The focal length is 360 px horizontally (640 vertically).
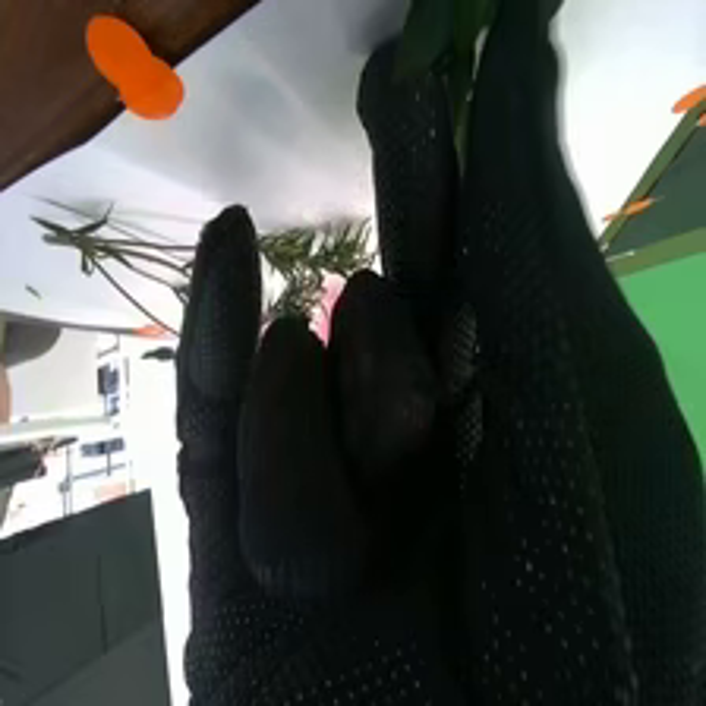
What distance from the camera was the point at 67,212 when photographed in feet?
0.398

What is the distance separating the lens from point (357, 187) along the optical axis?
0.467 ft

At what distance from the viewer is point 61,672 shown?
58.2cm

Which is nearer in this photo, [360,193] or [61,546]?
[360,193]

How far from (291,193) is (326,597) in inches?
3.68

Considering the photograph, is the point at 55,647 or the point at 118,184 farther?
the point at 55,647

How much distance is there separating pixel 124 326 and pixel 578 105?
0.253 metres

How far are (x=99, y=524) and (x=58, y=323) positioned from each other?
58.0 cm

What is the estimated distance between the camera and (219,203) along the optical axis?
133 millimetres

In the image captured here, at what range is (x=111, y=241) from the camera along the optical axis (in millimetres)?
137

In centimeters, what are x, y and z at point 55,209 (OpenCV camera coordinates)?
(-10.2, -2.7, 11.9)

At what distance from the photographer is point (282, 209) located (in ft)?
0.475

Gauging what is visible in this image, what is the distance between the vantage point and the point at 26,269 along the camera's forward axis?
0.147 meters

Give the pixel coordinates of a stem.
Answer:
(461, 96)

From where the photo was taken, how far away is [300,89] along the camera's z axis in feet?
0.318

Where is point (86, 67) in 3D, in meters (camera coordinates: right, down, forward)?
(-0.061, -0.036, 0.080)

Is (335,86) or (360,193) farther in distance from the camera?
(360,193)

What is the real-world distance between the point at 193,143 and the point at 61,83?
0.101ft
